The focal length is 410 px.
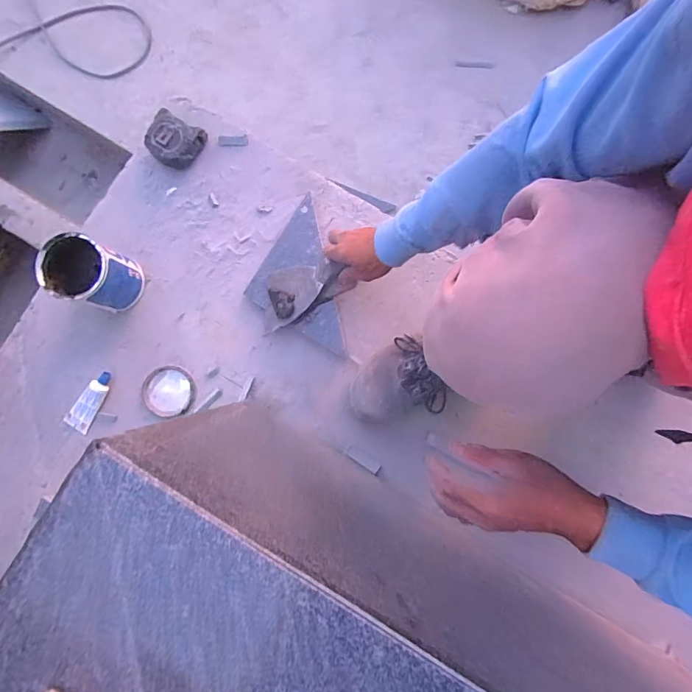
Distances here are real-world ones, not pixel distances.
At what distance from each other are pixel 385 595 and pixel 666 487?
697mm

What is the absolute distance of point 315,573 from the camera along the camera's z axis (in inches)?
10.71

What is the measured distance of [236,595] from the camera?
0.261 metres

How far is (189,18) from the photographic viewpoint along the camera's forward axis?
146.7 centimetres

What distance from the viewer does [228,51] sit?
1423 mm

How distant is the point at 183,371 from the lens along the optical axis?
2.365 feet

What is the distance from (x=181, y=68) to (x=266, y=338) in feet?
4.196

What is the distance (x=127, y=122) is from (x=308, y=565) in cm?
164.1

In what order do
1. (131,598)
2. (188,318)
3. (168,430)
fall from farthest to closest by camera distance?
(188,318), (168,430), (131,598)

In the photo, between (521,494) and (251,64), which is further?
(251,64)

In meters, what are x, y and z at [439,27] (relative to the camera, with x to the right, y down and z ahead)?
(0.317, -1.084, 1.402)

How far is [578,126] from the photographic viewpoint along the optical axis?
290mm

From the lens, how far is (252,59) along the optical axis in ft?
4.582

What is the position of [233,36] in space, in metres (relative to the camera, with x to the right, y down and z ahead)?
(-0.394, -1.086, 1.444)

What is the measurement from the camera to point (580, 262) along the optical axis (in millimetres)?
228

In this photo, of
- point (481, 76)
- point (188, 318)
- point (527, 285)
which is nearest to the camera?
point (527, 285)

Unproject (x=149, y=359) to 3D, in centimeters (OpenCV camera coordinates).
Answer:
(-34.7, 2.4, 72.7)

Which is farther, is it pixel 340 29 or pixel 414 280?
pixel 340 29

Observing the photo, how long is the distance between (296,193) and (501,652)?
2.317 feet

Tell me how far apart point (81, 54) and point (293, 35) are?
29.18 inches

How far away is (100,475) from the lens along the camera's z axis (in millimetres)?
267

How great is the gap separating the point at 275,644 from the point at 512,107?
63.35 inches

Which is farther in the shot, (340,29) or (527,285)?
(340,29)
